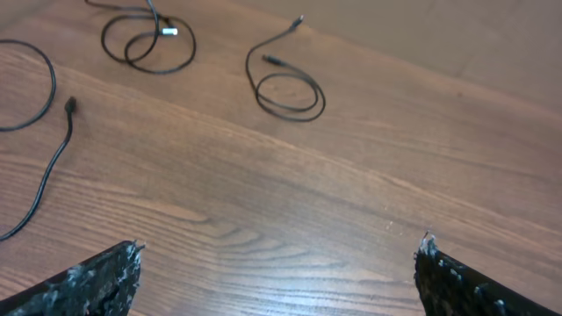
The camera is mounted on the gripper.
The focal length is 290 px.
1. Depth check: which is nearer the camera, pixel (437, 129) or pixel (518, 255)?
It looks like pixel (518, 255) is nearer.
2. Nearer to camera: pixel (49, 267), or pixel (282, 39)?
pixel (49, 267)
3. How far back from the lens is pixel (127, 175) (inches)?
About 14.7 in.
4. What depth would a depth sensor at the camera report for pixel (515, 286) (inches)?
Pixel (515, 286) sits about 15.4 in away.
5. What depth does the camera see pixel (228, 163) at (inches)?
About 16.4 in from the camera.
